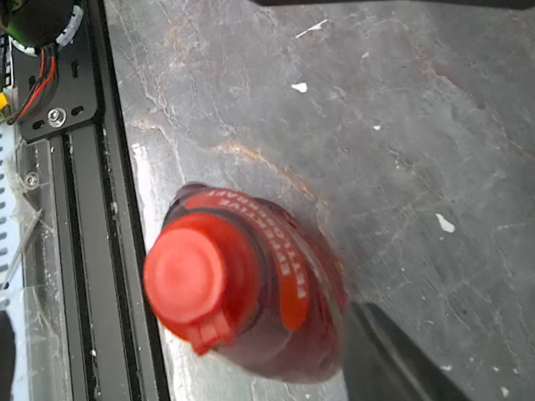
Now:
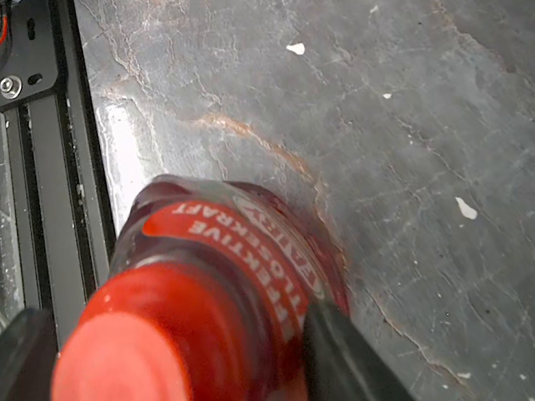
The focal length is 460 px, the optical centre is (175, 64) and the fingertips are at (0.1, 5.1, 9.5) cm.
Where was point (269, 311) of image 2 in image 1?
[276, 263]
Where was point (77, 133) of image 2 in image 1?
[112, 158]
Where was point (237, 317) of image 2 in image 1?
[253, 253]
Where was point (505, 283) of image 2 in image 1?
[479, 287]
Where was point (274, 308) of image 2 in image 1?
[280, 264]
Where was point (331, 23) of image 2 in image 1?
[329, 66]
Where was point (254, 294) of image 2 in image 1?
[266, 248]
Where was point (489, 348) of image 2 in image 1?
[467, 344]
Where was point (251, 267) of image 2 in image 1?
[268, 236]
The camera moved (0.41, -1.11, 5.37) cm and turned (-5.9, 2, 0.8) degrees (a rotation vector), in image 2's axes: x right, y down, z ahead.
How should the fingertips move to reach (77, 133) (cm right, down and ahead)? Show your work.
Match in image 1: (112, 158)
Lens distortion: small, but non-square pixels can throw off triangulation
Depth ≈ 30.2 cm
Right of the camera ≈ -6.4 cm
Down from the camera ≈ 4.2 cm
From the fingertips = (right, down, depth) − fingertips = (-6.4, 4.2, 30.2) − (0.1, 5.1, 9.5) = (-6.5, -0.9, 20.7) cm
Is that point where the fingertips would close? no
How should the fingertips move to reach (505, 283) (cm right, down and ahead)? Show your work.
Match in image 1: (479, 287)
Lens distortion: small
With the camera's turn undone = (479, 287) rotated by (5.9, -2, -0.8) degrees = (447, 223)
Shift in y = 223 − 283 = -60 px
Pixels from centre = 223 − 64 = 159 px
Depth = (focal length × move down − pixels from centre × move ahead) ÷ shift = (460 × (-1.11) − 159 × 5.37) ÷ (-60) = (-510.6 − 853.83) ÷ (-60) = -1364.43 ÷ (-60) = 22.7 cm
Right of the camera ≈ 16.3 cm
Down from the camera ≈ 10.1 cm
From the fingertips = (right, down, depth) − fingertips = (16.3, 10.1, 22.7) − (0.1, 5.1, 9.5) = (16.2, 5.0, 13.2) cm
Is that point where the fingertips would close? no
